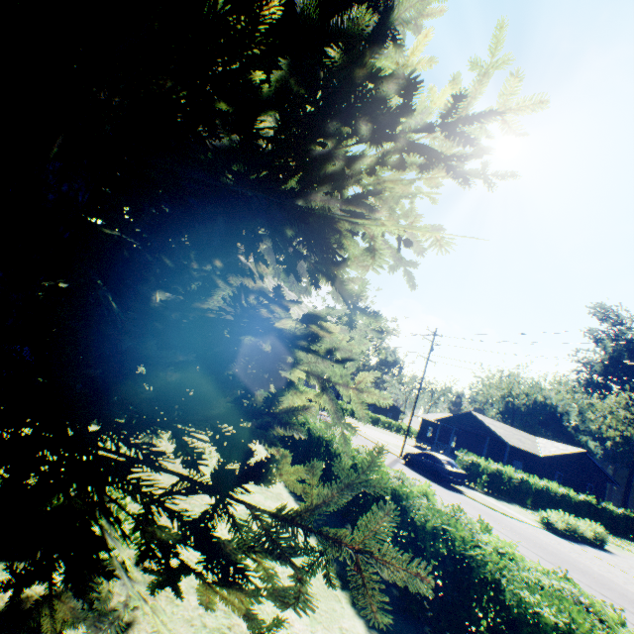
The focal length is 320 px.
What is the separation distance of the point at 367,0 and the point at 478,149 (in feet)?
9.64

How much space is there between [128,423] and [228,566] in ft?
3.62

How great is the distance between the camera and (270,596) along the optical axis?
194cm

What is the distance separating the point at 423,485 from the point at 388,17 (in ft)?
26.8

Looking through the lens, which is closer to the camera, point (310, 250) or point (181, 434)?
point (181, 434)

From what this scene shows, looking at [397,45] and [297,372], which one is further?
[297,372]

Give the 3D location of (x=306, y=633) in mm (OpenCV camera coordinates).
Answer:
(-141, 4298, 4305)

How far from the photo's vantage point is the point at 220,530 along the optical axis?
6035 millimetres

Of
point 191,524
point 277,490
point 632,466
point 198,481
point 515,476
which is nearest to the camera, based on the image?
point 191,524

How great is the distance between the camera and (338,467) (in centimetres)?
232

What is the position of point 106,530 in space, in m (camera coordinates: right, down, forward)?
(-2.27, 2.30, 3.41)

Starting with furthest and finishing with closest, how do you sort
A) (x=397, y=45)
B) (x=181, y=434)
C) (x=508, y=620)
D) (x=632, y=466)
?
(x=632, y=466), (x=508, y=620), (x=397, y=45), (x=181, y=434)

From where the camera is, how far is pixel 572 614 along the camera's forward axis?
361 centimetres

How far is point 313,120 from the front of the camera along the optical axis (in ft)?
11.6

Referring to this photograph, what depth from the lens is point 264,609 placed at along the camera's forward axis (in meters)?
4.46

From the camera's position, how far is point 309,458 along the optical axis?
37.9 ft

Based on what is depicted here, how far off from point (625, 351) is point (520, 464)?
89.3ft

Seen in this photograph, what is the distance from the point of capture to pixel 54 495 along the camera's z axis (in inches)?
205

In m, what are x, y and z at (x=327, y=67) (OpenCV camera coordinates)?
(0.07, -1.75, 2.22)

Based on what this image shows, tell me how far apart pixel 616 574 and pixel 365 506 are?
14944 mm

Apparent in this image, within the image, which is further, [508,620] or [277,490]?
[277,490]

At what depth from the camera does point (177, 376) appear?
2482 millimetres

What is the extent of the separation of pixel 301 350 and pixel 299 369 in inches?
12.4
